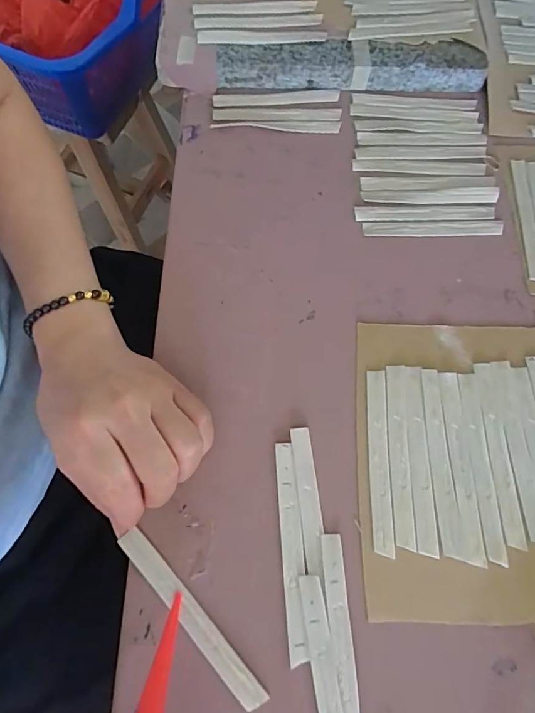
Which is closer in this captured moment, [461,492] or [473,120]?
[461,492]

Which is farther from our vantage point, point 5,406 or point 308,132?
point 308,132

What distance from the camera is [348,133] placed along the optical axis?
1.205 ft

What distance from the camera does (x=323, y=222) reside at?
0.342 meters

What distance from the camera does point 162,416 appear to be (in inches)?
9.95

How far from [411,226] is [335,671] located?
302 mm

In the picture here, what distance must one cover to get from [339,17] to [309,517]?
427mm

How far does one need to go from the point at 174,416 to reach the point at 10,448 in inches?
5.18

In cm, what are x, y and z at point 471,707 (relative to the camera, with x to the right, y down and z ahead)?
(11.2, 19.1, 25.5)

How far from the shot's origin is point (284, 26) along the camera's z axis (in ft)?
1.212

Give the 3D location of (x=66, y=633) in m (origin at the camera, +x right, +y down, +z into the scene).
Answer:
(-0.148, 0.202, 0.341)

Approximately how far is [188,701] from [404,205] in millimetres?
359

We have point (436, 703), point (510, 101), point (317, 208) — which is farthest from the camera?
point (510, 101)

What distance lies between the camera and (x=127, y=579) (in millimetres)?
266

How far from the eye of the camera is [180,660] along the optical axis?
10.12 inches

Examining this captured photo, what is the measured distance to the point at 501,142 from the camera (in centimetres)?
36.9

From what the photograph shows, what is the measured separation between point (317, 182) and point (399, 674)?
1.106 feet

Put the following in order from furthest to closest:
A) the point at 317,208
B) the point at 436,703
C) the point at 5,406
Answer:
1. the point at 317,208
2. the point at 5,406
3. the point at 436,703

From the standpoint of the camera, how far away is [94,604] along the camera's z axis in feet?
1.117

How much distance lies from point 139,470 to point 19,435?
0.126m

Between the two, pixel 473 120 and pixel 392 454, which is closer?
pixel 392 454

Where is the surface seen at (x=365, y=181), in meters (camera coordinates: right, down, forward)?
(0.084, -0.149, 0.353)

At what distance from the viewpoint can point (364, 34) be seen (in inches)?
14.54
